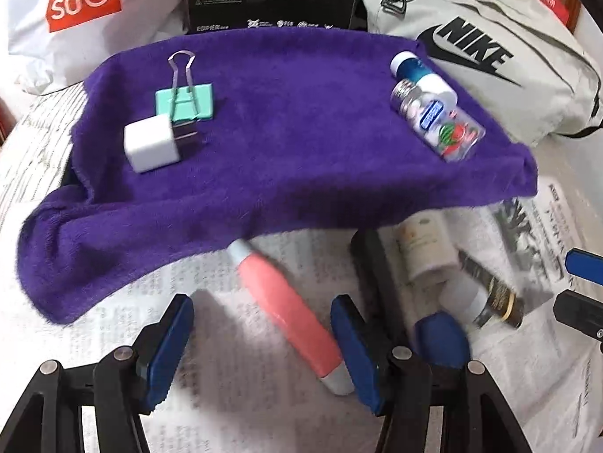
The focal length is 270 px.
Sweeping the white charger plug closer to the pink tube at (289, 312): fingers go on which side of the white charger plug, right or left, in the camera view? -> left
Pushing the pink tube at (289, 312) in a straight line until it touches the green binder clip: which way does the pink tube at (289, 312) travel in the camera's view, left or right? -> left
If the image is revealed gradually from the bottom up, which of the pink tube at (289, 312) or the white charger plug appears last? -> the white charger plug
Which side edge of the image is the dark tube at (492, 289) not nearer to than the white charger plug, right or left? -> left
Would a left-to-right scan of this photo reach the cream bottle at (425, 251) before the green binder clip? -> no
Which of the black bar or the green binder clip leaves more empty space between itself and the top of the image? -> the black bar
